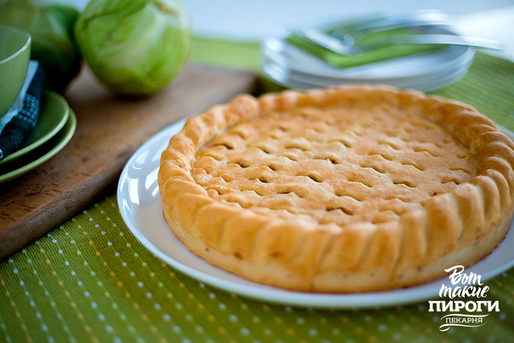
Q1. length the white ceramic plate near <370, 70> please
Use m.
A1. 0.184 meters

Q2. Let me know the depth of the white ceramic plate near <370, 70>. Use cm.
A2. 51.3 centimeters

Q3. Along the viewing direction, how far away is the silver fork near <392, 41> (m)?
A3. 0.531 meters

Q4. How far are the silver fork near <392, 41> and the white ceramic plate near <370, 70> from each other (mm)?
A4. 42 millimeters

